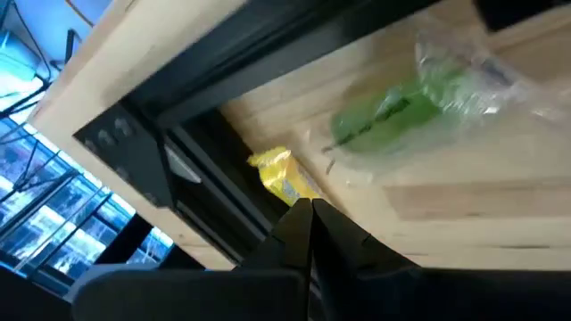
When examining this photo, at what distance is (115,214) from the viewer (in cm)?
232.4

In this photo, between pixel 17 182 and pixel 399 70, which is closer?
pixel 399 70

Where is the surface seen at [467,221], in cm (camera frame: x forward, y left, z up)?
(11.8, -7.4, -2.4)

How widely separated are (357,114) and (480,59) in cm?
3.7

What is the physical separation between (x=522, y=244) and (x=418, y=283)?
113 mm

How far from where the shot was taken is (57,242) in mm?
2042

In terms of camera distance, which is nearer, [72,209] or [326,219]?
[326,219]

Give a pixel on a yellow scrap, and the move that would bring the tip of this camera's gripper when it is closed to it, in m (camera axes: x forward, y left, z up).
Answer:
(281, 174), offset (0.016, 0.013, 0.014)

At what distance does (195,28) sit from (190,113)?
0.030m

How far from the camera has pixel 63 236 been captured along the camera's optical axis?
6.817 feet

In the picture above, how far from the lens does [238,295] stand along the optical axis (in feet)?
0.116

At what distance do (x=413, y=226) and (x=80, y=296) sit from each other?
130 millimetres

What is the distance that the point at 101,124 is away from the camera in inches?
4.99

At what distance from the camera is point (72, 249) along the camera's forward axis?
208.7cm

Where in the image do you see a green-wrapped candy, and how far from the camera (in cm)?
(388, 111), 9.2 cm

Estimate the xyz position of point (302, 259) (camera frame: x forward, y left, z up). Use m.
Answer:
(0.063, -0.003, -0.021)

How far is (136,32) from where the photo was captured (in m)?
0.113

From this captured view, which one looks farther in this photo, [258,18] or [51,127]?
[51,127]

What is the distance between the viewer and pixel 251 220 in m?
0.150
